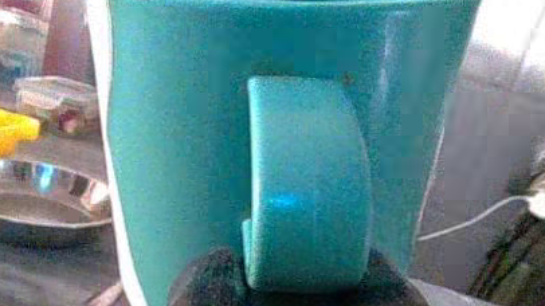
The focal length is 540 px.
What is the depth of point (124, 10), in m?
0.092
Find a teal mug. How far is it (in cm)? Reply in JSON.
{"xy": [283, 149], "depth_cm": 7.2}
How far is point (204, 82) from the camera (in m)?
0.088
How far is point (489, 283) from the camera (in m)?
0.863
